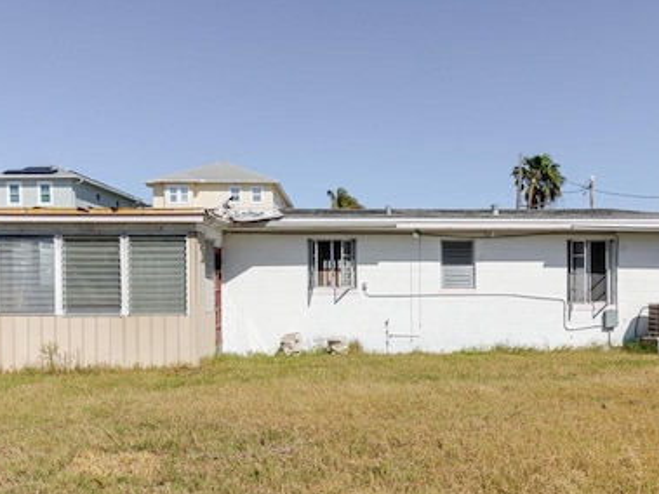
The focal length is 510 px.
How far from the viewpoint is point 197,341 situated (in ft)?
27.7

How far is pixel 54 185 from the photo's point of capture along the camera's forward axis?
106 ft

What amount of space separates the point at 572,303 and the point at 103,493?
9632 mm

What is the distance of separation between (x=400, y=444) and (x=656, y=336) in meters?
7.98

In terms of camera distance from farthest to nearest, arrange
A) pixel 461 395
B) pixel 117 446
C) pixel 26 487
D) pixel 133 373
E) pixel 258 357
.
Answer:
pixel 258 357
pixel 133 373
pixel 461 395
pixel 117 446
pixel 26 487

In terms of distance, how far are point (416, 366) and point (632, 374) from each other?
325 centimetres

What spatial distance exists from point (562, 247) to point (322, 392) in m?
6.63

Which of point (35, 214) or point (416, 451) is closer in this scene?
point (416, 451)

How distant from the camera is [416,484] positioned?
3581mm

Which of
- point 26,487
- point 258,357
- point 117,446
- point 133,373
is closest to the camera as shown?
point 26,487

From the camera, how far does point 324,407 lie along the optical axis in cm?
570

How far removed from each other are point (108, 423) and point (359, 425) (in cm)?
256

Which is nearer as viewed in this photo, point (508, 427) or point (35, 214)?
point (508, 427)

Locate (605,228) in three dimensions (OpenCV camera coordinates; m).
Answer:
(5.57, -0.35, 10.13)

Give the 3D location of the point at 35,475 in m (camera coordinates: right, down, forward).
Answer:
(-2.23, 1.75, 3.88)

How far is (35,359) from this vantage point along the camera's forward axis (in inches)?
322

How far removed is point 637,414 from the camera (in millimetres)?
5278

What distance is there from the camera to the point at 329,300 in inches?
404

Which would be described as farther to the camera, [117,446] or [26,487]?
[117,446]

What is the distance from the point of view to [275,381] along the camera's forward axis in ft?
23.8

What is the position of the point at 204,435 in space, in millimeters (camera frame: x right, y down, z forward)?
(-1181, 1794, 4807)

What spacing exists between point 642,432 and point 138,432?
15.8ft

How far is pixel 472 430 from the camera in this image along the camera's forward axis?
4.78 meters
